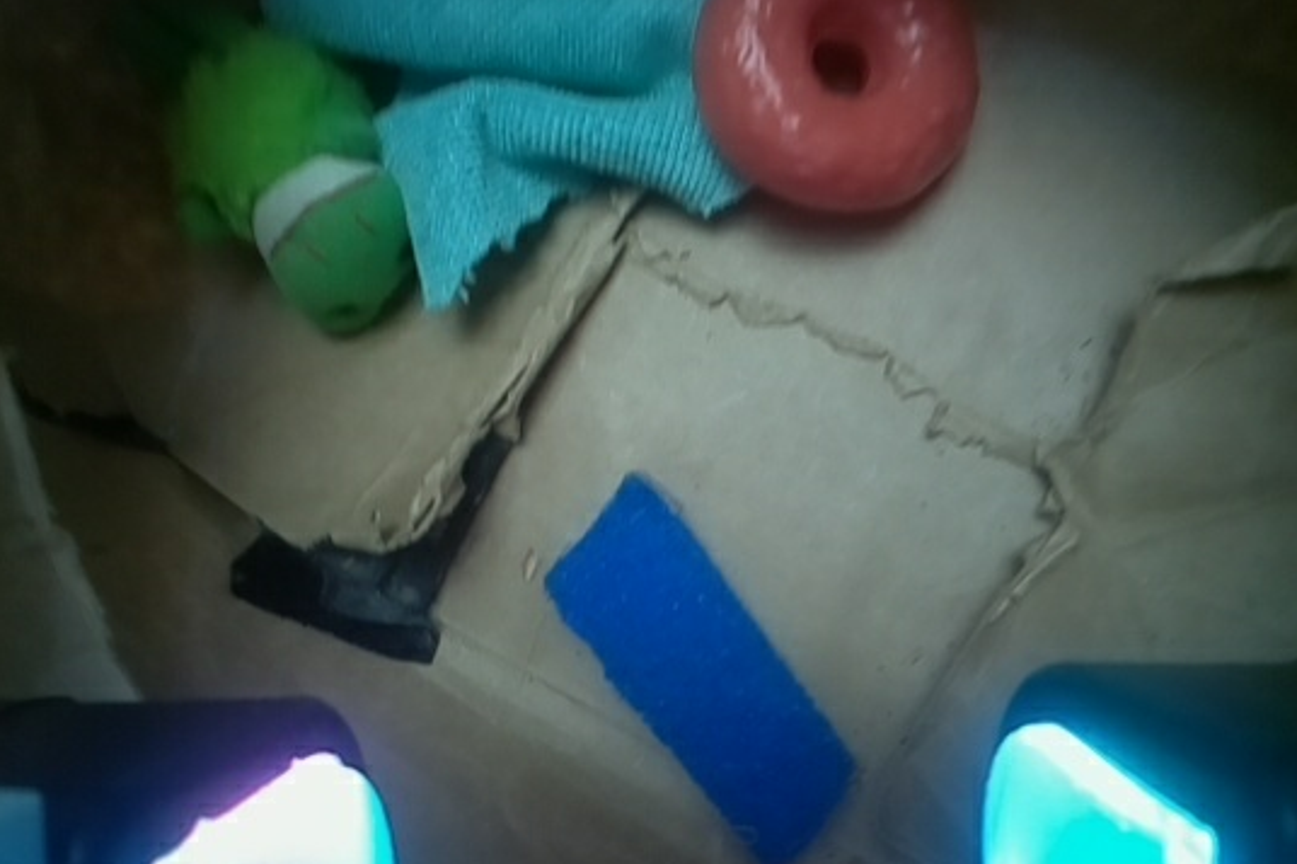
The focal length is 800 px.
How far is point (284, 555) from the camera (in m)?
0.18
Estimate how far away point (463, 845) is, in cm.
16.3
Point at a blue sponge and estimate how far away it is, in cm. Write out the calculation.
Location: (642, 594)
Edges: (592, 528), (818, 830)
Size in the image = sqrt((818 - 592)**2 + (830 - 528)**2) = 377 px
True size ~ 7.1 cm
Depth = focal length * true size / size in the image = 800 * 7.1 / 377 = 15.1 cm
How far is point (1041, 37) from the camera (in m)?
0.16
